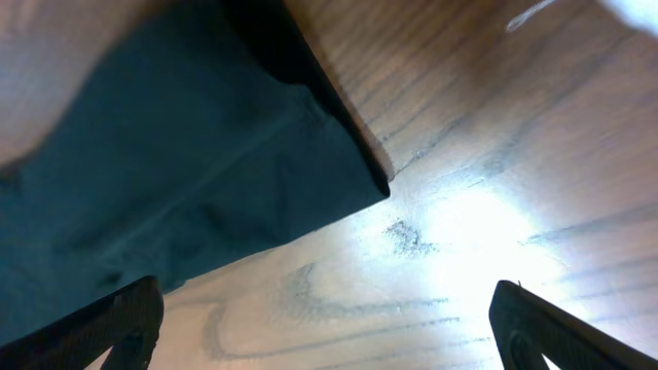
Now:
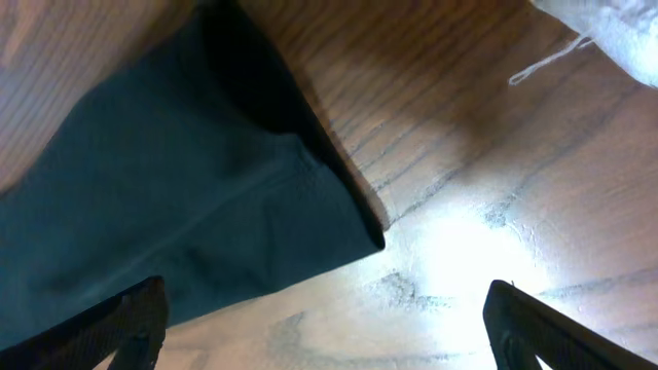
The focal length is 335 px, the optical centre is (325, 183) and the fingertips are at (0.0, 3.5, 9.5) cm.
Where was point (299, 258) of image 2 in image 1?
[309, 210]
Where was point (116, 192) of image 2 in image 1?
[132, 153]
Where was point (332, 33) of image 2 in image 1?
out of view
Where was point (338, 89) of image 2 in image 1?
[345, 44]
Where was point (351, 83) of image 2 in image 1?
[357, 38]
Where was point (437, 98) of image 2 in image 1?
[440, 49]
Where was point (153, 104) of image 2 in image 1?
[168, 62]
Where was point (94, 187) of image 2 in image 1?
[110, 149]
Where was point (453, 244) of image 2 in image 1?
[454, 192]
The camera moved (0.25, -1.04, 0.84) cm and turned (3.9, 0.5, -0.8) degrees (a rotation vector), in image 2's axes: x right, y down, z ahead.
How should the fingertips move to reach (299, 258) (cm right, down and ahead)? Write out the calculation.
Same point in image 1: (309, 210)
Lens distortion: small
Corrected for the turn = (309, 210) rotated by (-3.9, -0.5, 0.8) degrees = (305, 233)
Disparity in y = 233 - 258 = -25 px
Pixels from centre = 233 - 183 = 50 px
Depth = (focal length * move down - pixels from centre * move ahead) / disparity = (335 * (-1.04) - 50 * 0.84) / (-25) = (-348.4 - 42) / (-25) = -390.4 / (-25) = 15.6 cm
Right of the camera = (x - centre x) * depth / focal length = (299 - 325) * 15.6 / 335 = -1.2 cm
Down from the camera = (y - centre y) * depth / focal length = (258 - 183) * 15.6 / 335 = 3.5 cm
From the fingertips = (right, down, depth) - fingertips = (-1.2, 3.5, 15.6) - (0.0, 3.5, 9.5) = (-1.2, 0.0, 6.1) cm
Between the fingers? no
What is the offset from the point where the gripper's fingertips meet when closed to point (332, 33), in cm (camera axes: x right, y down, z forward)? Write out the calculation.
Same point in image 1: out of view, so can't triangulate
Estimated depth: about 11.5 cm
Right of the camera = (x - centre x) * depth / focal length = (332 - 325) * 11.5 / 335 = 0.2 cm
Down from the camera = (y - centre y) * depth / focal length = (33 - 183) * 11.5 / 335 = -5.1 cm
From the fingertips = (right, down, depth) - fingertips = (0.2, -5.1, 11.5) - (0.0, 3.5, 9.5) = (0.2, -8.6, 2.0) cm
Between the fingers? no
